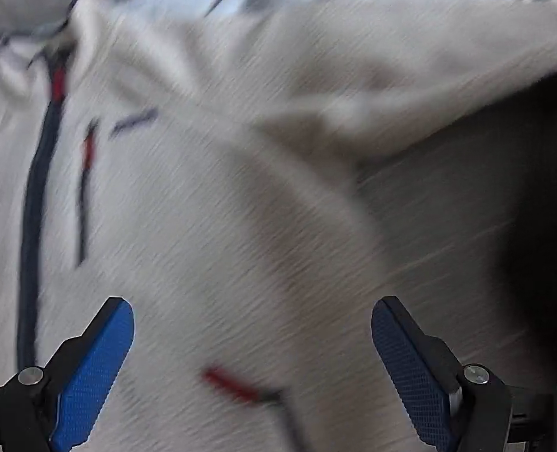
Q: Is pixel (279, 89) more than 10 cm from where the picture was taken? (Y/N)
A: Y
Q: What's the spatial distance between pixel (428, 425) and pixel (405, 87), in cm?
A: 24.9 cm
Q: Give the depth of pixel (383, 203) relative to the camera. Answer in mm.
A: 241 mm
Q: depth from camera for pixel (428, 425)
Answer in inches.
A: 2.9 in
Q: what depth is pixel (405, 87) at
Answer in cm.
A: 25.7 cm
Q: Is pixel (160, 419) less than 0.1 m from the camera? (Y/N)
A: N
